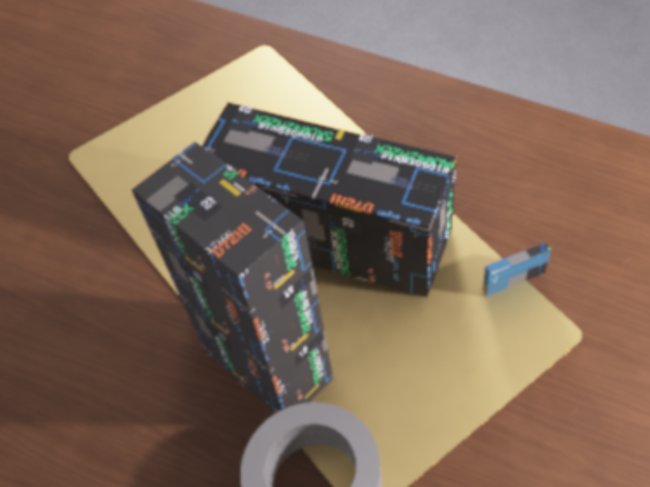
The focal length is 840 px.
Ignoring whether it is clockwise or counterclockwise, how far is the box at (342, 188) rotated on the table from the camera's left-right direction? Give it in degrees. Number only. 21
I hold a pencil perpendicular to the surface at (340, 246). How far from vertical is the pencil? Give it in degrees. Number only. 90
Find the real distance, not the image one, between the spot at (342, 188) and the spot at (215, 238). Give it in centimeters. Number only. 21
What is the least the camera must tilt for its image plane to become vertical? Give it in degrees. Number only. 55
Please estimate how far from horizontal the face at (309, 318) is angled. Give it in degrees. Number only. 90
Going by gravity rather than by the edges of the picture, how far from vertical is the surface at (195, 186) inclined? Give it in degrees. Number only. 90
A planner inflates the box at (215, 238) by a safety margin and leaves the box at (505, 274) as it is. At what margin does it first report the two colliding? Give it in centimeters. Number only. 17
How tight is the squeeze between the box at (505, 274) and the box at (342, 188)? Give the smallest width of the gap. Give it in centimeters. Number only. 5
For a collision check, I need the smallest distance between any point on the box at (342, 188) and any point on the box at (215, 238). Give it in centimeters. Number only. 7
